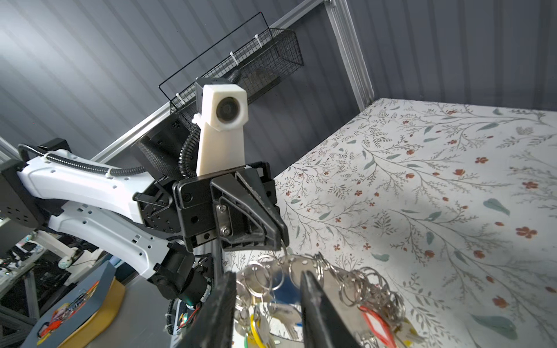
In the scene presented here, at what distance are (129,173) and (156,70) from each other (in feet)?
1.286

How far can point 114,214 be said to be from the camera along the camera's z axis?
38.8cm

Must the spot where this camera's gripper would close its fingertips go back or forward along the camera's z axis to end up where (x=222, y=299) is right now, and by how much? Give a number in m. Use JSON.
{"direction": "back", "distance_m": 0.021}

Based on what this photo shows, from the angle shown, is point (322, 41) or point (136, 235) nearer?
point (136, 235)

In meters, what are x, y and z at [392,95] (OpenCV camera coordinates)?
(0.431, -0.239, 0.677)

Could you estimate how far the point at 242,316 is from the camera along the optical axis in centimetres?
12.9

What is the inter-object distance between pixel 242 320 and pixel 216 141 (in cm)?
13.2

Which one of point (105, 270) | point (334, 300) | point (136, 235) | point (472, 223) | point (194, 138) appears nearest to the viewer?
point (334, 300)

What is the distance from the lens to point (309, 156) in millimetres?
686

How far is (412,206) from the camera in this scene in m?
0.361

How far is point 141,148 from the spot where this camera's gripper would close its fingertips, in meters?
0.210

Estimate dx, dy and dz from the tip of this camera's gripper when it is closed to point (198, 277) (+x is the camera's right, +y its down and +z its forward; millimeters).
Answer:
(-164, 190, 368)

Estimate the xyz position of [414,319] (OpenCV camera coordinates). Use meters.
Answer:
(0.190, 0.183, 0.253)

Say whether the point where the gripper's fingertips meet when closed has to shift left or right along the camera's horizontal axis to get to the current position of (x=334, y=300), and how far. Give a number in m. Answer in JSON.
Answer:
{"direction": "right", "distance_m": 0.047}

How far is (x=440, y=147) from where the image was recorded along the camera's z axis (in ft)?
1.379

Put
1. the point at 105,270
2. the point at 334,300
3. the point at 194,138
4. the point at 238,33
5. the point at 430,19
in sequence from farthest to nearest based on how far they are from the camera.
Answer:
the point at 105,270 > the point at 238,33 > the point at 430,19 > the point at 194,138 > the point at 334,300

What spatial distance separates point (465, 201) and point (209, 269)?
0.569 m

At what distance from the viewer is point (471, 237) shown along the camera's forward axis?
11.09 inches

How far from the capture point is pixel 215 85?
163 millimetres

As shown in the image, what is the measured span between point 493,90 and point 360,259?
462 mm

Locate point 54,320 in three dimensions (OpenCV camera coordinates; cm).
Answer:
(-69.4, 46.1, 63.4)

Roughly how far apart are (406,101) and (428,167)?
0.298 m

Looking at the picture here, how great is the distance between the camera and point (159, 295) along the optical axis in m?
0.577

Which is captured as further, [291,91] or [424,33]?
[291,91]

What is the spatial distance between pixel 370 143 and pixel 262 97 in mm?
375

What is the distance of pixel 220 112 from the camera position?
164mm

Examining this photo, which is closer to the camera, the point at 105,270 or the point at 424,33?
the point at 424,33
